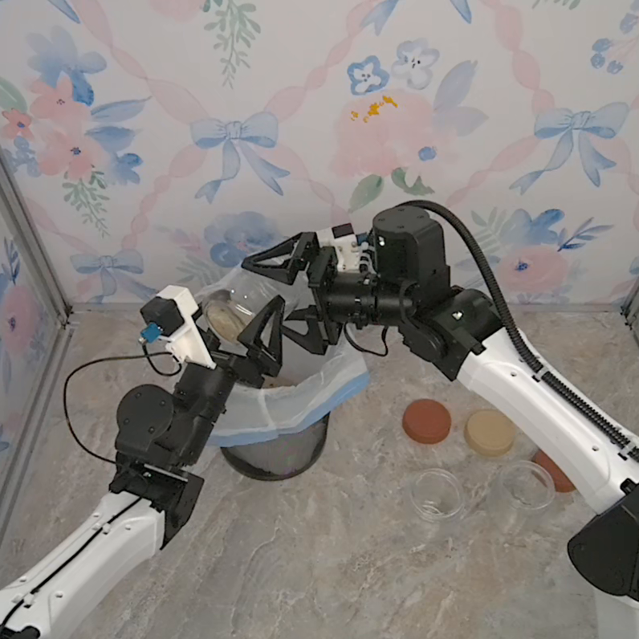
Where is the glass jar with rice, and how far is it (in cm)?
(432, 493), 95.9 cm
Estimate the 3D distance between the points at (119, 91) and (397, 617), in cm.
89.1
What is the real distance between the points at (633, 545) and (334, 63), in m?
0.763
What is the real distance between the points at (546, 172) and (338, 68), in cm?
40.3
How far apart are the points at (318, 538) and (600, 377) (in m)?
0.621
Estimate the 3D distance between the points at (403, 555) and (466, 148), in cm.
66.9
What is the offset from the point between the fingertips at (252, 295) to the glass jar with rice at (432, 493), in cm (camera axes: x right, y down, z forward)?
26.1, 28.4, 26.1
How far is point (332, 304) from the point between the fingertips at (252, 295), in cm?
10.1
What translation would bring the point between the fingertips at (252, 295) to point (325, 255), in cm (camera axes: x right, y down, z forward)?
8.4, -3.7, -4.4
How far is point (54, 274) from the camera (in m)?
1.195
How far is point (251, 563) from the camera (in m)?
0.901
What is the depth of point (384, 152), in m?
1.010
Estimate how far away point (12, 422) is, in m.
1.099
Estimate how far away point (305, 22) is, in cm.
85.9
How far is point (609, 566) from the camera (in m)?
0.526
